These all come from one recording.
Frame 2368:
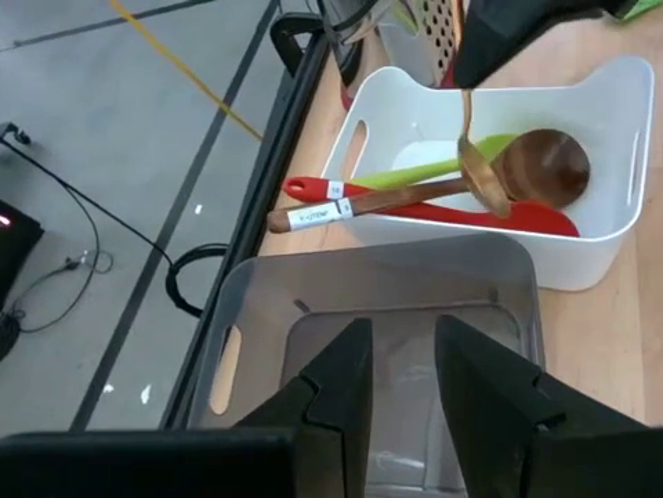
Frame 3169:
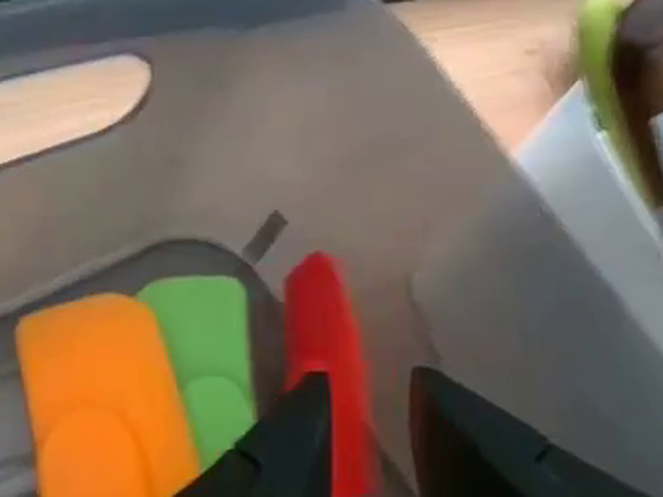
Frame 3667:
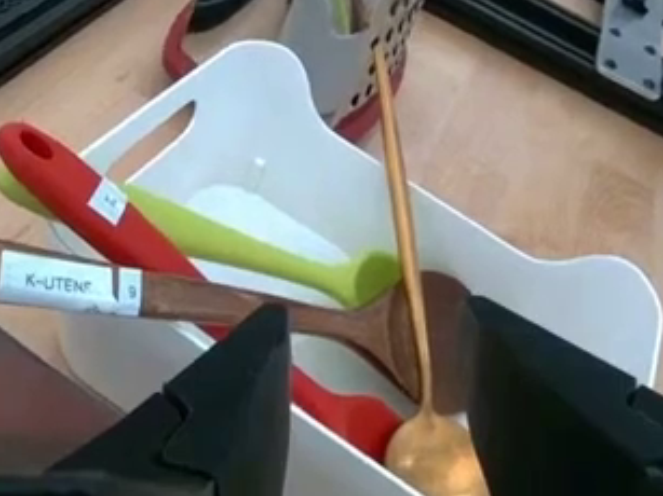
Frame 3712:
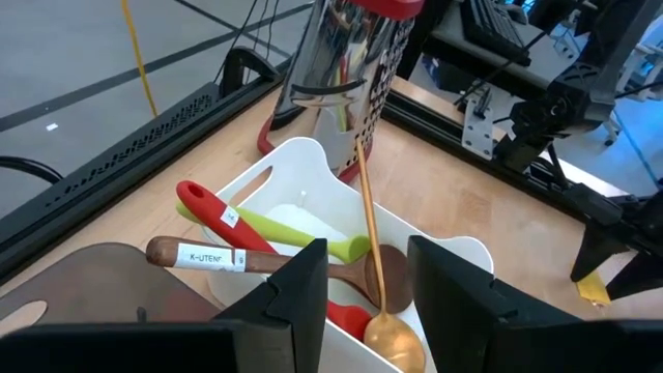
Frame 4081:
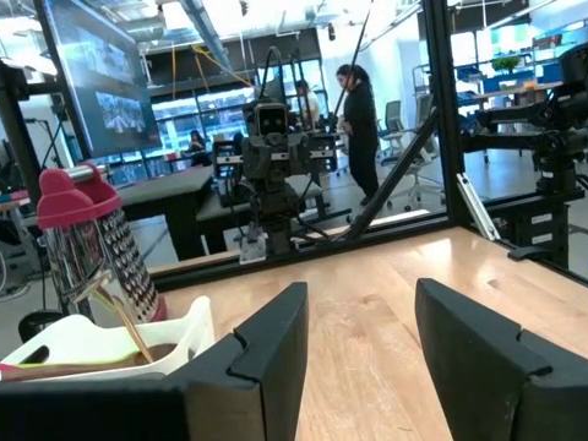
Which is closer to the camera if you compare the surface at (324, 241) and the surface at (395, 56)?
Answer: surface at (324, 241)
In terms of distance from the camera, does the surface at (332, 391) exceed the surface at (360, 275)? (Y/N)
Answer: N
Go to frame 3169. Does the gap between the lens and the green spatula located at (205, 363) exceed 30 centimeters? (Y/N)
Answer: N
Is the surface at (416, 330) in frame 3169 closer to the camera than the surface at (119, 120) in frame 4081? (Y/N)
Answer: Y
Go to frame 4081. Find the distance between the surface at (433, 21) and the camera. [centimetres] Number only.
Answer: 67.8
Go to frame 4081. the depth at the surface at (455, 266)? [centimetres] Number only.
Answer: 59.2
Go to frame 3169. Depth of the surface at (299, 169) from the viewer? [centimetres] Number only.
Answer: 15.1
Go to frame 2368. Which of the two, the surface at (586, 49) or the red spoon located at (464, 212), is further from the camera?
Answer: surface at (586, 49)
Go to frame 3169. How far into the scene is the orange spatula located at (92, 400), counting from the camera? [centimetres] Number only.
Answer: 11.7
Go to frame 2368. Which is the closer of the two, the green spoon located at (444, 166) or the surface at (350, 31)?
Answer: green spoon located at (444, 166)
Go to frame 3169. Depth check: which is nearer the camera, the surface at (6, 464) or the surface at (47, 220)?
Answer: surface at (6, 464)
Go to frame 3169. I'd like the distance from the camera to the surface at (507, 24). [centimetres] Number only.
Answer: 29.1
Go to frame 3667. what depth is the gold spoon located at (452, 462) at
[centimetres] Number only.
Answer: 25.3
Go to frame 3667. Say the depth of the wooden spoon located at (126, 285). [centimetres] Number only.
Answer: 17.4
